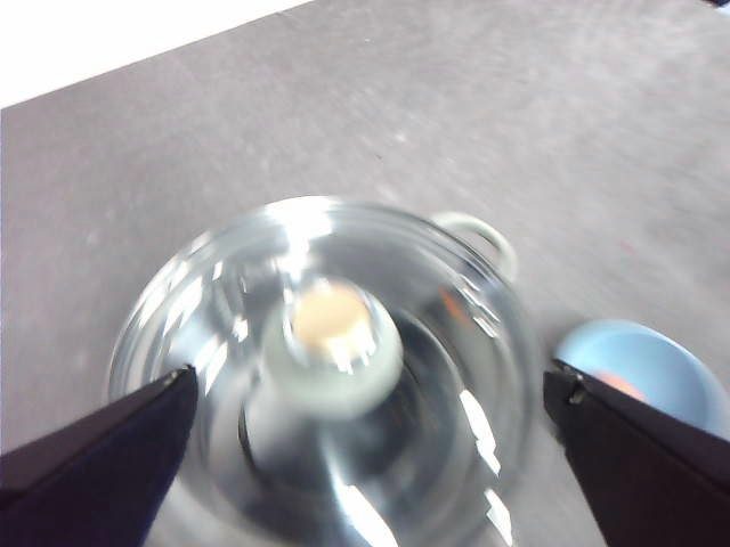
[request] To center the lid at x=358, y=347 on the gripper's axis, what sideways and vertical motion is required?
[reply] left 0.8 centimeters, down 4.9 centimeters
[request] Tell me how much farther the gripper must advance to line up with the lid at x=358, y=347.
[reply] 11.6 centimeters
